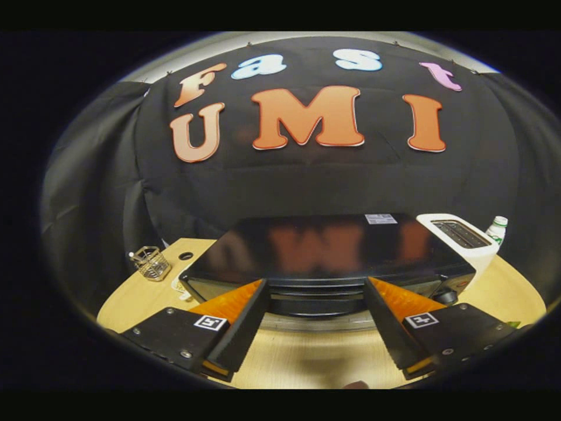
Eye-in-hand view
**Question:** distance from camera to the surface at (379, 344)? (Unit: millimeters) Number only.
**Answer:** 205

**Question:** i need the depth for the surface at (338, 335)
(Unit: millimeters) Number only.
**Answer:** 248

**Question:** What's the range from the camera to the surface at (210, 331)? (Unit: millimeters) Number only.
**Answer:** 66

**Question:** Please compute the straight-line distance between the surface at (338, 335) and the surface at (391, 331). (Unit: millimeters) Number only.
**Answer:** 256

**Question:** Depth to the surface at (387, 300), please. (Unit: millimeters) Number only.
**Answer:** 94

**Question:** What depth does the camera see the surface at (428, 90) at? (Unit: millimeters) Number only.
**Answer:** 430

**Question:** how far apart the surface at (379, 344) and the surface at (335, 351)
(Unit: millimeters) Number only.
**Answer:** 79

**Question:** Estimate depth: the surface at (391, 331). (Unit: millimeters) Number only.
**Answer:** 66

